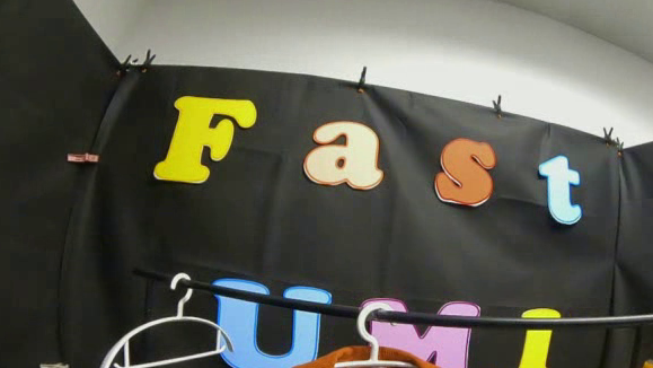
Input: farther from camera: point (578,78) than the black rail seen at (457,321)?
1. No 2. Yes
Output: 2.
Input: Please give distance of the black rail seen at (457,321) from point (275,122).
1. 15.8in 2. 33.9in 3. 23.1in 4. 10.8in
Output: 2.
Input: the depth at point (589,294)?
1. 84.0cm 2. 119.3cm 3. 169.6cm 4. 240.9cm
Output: 1.
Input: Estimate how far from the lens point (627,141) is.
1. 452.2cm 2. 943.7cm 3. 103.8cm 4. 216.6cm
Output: 3.
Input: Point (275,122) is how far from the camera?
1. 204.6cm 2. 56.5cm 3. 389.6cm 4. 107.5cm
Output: 4.
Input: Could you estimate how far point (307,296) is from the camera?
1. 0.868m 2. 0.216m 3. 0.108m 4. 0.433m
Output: 1.
